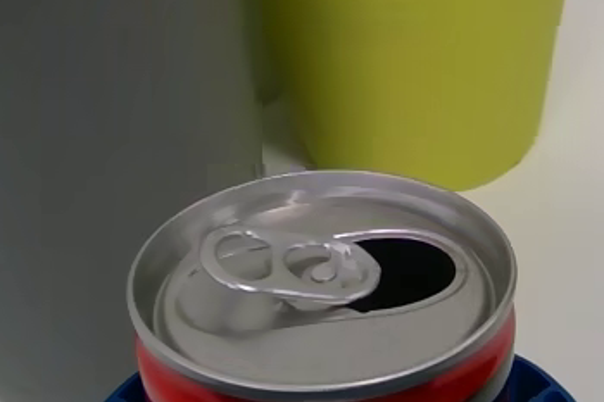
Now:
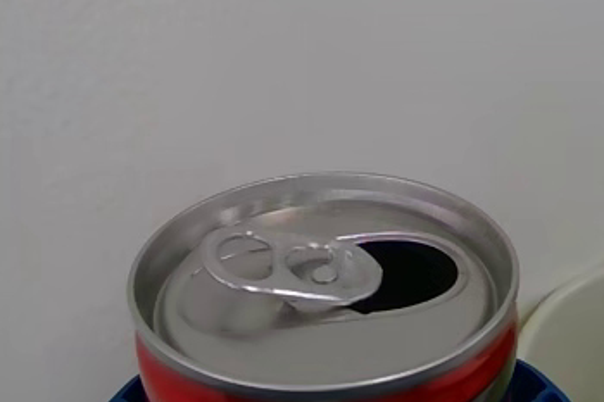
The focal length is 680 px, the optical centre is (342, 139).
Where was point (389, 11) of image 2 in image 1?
out of view
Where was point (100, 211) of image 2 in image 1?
out of view
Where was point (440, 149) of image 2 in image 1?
out of view
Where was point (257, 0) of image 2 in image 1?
out of view
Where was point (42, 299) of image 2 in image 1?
out of view
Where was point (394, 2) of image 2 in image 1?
out of view
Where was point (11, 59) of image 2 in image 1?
out of view
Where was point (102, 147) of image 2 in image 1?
out of view
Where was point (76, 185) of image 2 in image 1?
out of view
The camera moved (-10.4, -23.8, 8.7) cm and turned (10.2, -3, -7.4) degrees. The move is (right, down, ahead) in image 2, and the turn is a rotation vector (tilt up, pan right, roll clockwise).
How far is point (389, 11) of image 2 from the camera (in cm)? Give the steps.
In image 1: out of view, so can't triangulate
Estimated depth ≈ 21.7 cm
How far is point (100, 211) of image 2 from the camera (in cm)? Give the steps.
In image 1: out of view, so can't triangulate
Estimated depth ≈ 18.7 cm
